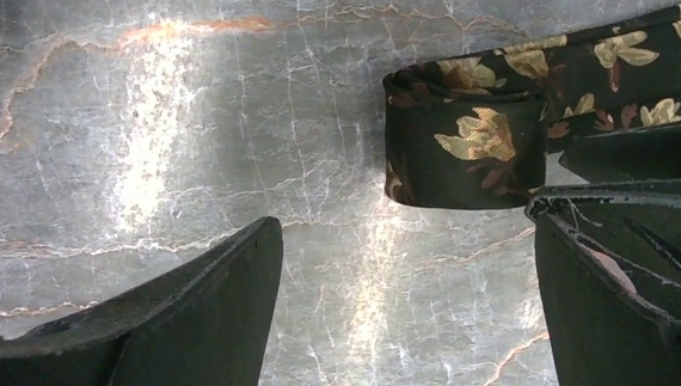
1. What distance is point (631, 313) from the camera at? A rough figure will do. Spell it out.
Eight centimetres.
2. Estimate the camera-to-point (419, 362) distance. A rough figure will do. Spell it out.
Twenty-five centimetres.
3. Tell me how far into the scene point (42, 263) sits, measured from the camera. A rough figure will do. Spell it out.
Twenty-two centimetres.
